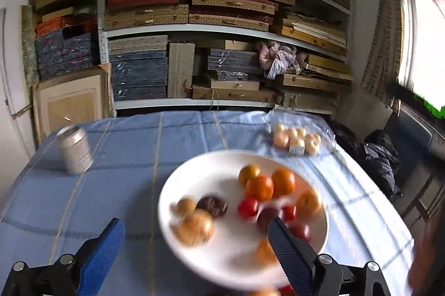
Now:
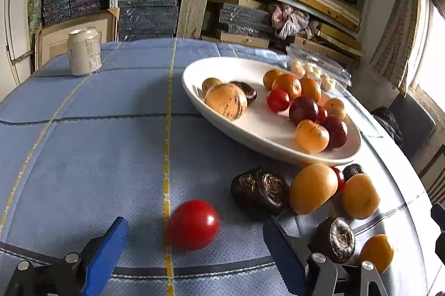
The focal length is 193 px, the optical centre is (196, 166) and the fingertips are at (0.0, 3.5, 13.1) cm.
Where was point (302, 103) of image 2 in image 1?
[268, 214]
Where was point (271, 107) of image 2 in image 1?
[241, 216]
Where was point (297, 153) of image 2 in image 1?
[246, 283]
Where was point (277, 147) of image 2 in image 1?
[230, 282]
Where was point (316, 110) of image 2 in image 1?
[281, 217]
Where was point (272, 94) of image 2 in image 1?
[242, 204]
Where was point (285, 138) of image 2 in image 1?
[249, 252]
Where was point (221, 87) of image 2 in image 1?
[188, 223]
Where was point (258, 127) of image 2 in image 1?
[225, 246]
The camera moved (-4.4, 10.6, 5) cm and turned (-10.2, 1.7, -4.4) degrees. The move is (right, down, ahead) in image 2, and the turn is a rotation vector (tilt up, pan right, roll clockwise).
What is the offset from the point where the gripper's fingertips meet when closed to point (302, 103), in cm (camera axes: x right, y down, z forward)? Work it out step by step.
Same point in image 1: (268, 214)
Lens distortion: too large to triangulate
Depth by eye ≈ 19.9 cm
Right of the camera ≈ 12.9 cm
Down from the camera ≈ -7.7 cm
From the fingertips = (right, down, depth) − fingertips = (12.9, -7.7, 19.9) − (0.0, 3.5, 13.1) = (12.9, -11.2, 6.8) cm
Between the fingers? no
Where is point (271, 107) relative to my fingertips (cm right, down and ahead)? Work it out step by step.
Same point in image 1: (241, 216)
Lens distortion: too large to triangulate
Depth by eye ≈ 23.2 cm
Right of the camera ≈ 9.8 cm
Down from the camera ≈ -7.8 cm
From the fingertips = (right, down, depth) − fingertips = (9.8, -7.8, 23.2) − (0.0, 3.5, 13.1) = (9.8, -11.3, 10.1) cm
Between the fingers? no
